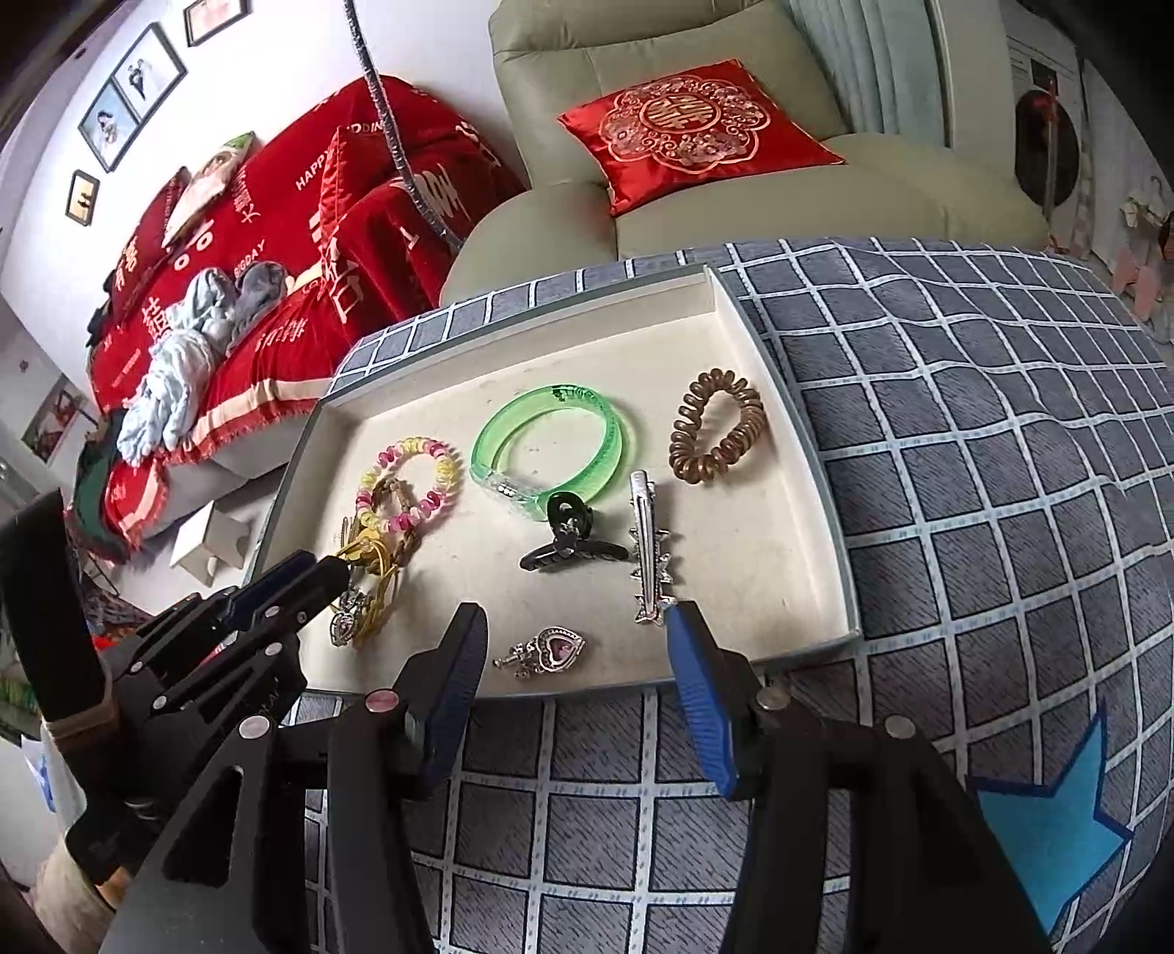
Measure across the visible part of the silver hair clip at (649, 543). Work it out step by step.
Real span ≈ 6.2 cm
Endpoints: (644, 470), (656, 624)
Apparent span = √((656 - 644)² + (624 - 470)²) = 154 px
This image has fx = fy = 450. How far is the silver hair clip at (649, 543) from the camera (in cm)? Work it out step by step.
Depth = focal length × real span / apparent span = 450 × 6.2 / 154 = 18.1 cm
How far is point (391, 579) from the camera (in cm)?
21.3
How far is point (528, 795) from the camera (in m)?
0.143
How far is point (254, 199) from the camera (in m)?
0.947
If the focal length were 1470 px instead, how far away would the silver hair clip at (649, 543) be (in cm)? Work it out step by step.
Depth = focal length × real span / apparent span = 1470 × 6.2 / 154 = 59.2 cm
